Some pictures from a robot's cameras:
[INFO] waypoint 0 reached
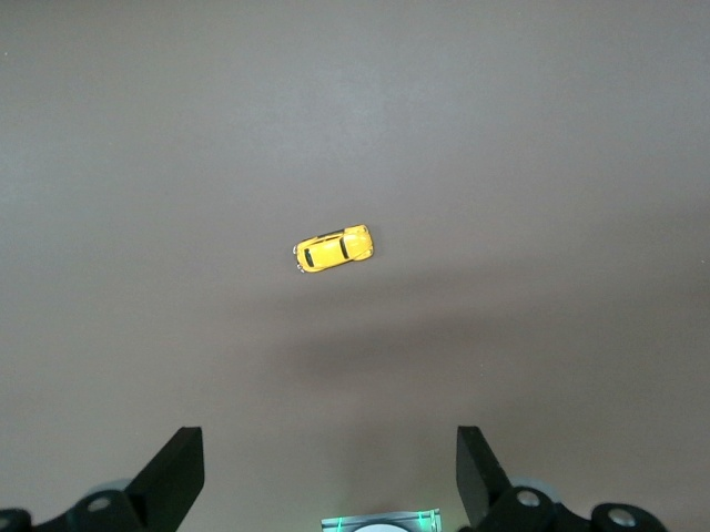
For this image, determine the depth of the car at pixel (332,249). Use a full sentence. Measured from the camera, the car at pixel (332,249) is 580 millimeters away.
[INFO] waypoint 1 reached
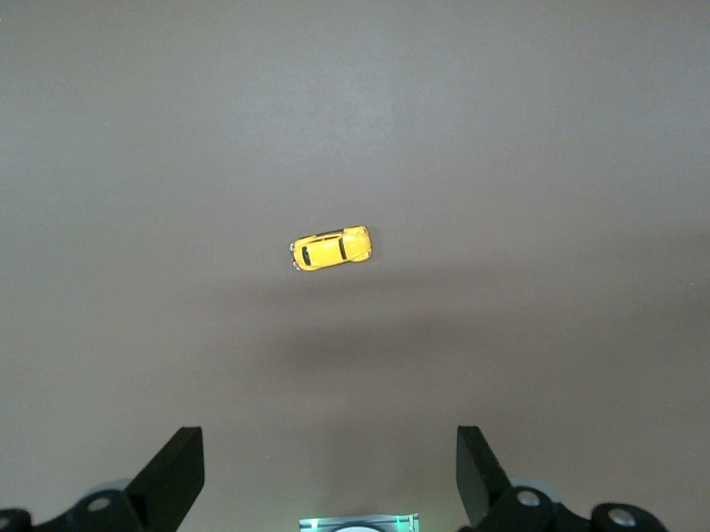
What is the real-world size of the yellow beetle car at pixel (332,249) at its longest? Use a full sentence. The longest side of the yellow beetle car at pixel (332,249) is approximately 110 millimeters.
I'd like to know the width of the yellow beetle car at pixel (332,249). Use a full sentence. The span of the yellow beetle car at pixel (332,249) from edge to edge is 43 millimeters.
